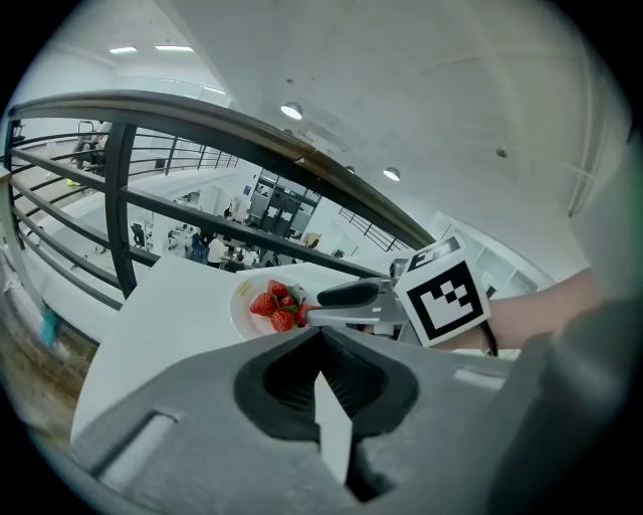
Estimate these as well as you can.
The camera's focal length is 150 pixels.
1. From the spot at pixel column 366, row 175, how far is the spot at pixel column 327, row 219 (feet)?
9.6 feet
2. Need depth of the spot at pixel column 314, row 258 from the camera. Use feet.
1.4 feet
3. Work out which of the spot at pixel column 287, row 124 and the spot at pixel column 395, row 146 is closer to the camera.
the spot at pixel column 395, row 146
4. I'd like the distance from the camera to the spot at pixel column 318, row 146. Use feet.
18.1 feet
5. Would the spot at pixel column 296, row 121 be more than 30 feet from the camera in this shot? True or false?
false
